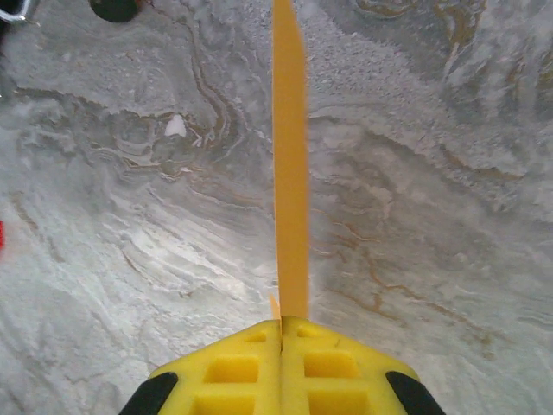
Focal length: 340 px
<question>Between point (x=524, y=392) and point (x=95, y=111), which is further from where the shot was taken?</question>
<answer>point (x=95, y=111)</answer>
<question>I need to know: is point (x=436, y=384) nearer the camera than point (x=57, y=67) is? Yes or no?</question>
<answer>Yes.</answer>
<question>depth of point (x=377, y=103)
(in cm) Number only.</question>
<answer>19.6</answer>
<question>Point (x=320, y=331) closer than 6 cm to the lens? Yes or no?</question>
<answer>No.</answer>
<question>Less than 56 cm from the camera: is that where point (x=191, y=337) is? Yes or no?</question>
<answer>Yes.</answer>
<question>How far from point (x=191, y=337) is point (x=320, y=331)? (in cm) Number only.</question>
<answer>17.6</answer>
